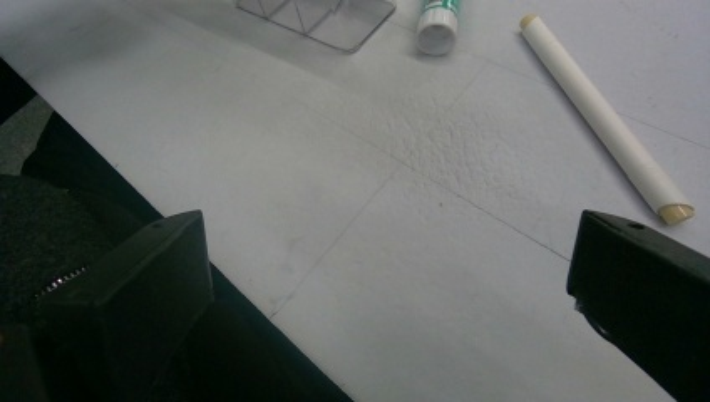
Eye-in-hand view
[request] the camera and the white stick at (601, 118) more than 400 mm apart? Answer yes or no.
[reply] no
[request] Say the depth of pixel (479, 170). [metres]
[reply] roughly 0.197 m
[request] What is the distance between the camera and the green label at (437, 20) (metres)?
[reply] roughly 0.218 m
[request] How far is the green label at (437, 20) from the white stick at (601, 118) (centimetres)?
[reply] roughly 10.7 cm
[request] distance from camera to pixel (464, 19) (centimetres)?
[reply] roughly 25.0 cm
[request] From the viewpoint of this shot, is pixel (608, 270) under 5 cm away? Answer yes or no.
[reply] no
